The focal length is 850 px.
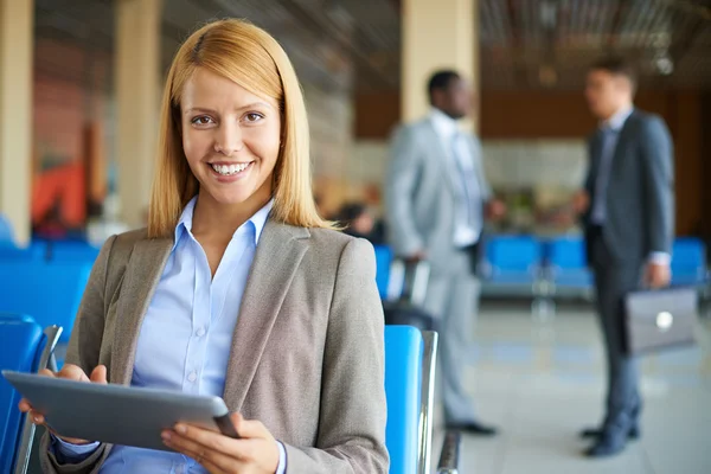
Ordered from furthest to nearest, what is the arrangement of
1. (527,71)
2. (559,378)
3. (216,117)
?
(527,71)
(559,378)
(216,117)

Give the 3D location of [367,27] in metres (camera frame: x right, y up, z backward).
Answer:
(0.19, 3.15, -12.77)

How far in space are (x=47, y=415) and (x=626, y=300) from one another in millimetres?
2673

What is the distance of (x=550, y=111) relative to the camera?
17.9 meters

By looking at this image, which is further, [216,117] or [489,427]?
[489,427]

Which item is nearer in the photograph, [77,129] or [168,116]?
[168,116]

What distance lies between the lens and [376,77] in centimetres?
1691

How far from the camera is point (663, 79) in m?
16.7

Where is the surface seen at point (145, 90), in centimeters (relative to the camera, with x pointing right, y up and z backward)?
(-275, 192, -1110)

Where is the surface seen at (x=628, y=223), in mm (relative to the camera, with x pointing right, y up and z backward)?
(1252, 62, -3889)

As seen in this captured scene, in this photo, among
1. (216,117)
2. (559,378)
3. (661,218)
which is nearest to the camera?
(216,117)

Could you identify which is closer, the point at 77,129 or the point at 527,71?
the point at 527,71

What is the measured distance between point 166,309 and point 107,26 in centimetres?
1253

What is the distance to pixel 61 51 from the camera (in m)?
15.0

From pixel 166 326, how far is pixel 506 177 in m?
17.3

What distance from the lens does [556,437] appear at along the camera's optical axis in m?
4.15

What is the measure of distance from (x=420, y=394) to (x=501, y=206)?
3.01 metres

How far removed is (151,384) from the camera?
1.39 metres

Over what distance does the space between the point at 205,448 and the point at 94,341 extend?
48cm

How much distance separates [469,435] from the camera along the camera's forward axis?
4172 mm

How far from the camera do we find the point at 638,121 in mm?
3875

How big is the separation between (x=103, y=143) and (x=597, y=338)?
17195 mm

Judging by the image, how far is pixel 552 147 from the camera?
58.9ft
